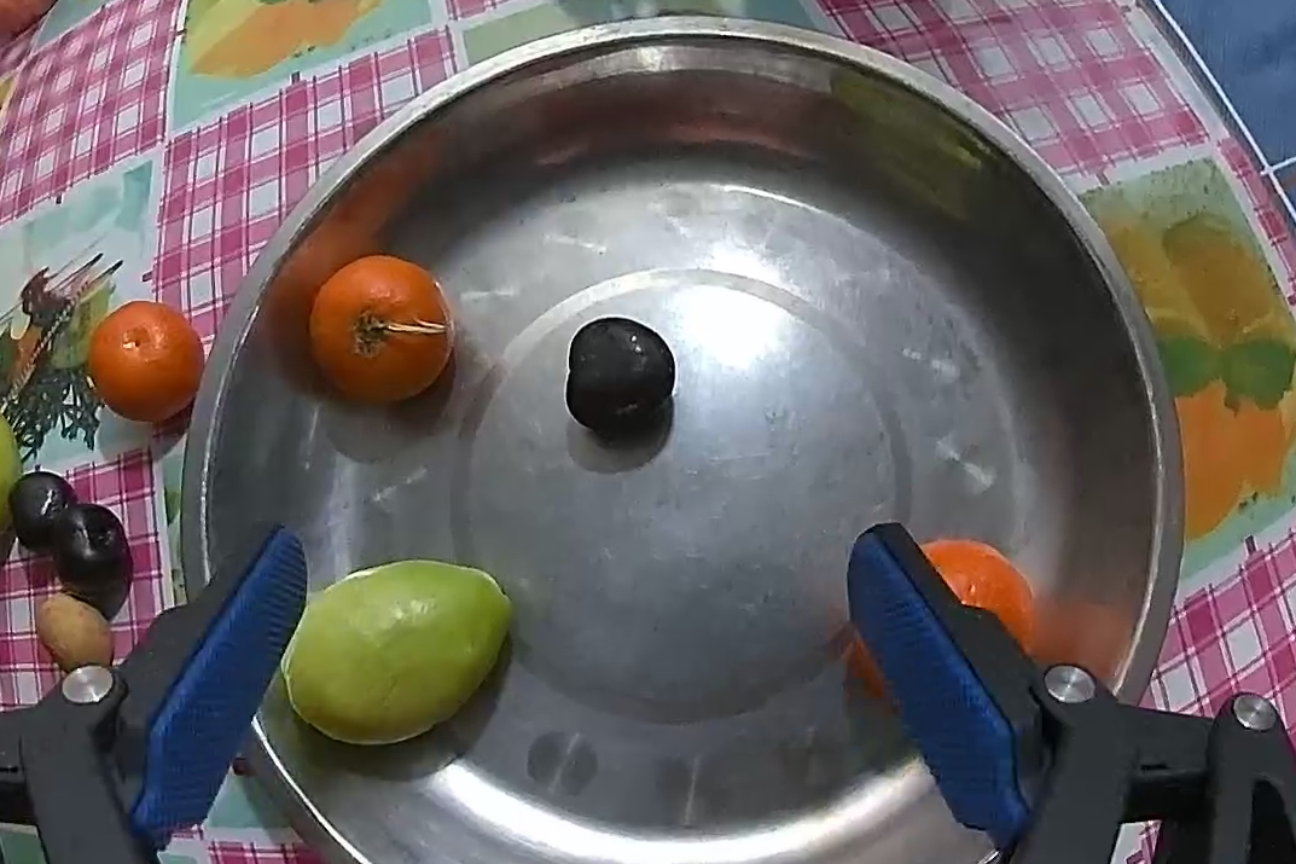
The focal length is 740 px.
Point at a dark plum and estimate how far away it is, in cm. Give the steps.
Position in the image: (619, 376)
Edges: (567, 378), (675, 386)
Size in pixels = sqrt((675 - 567)^2 + (386 - 378)^2) = 108 px
Physical size: about 2.5 cm
Depth = focal length * physical size / size in pixels = 740 * 2.5 / 108 = 17.1 cm
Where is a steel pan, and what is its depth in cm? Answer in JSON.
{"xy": [1106, 344], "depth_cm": 13.9}
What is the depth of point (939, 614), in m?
0.08
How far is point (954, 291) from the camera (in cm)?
17.4
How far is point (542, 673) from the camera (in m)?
0.16
